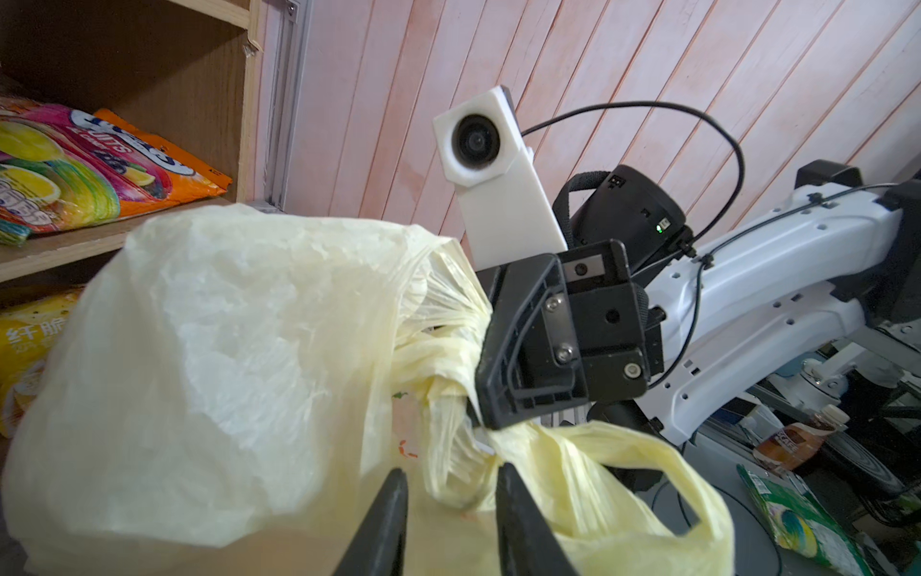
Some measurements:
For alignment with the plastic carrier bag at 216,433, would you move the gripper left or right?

left

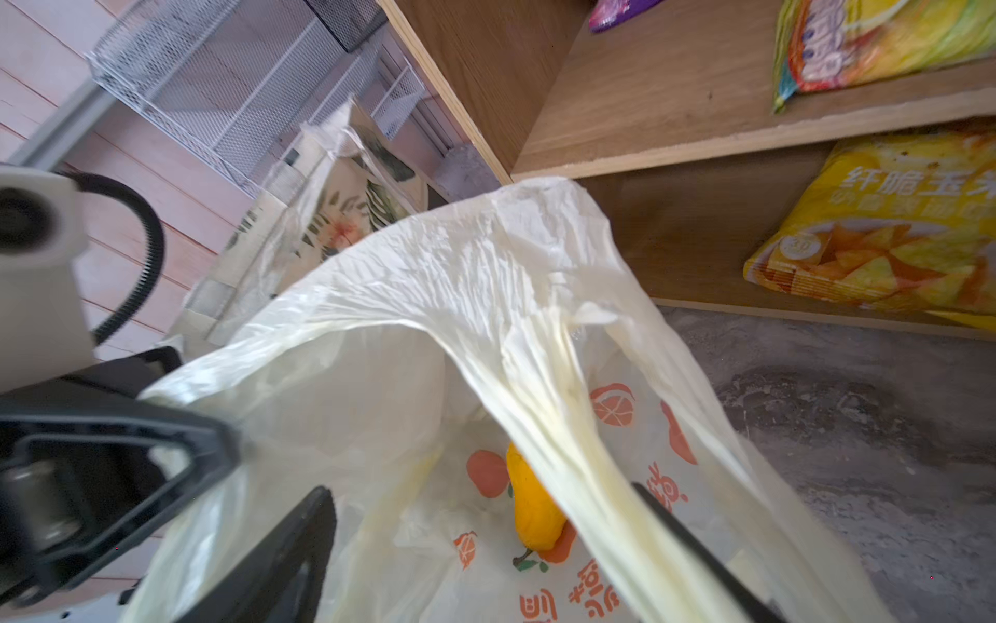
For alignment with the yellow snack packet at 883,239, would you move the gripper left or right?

right

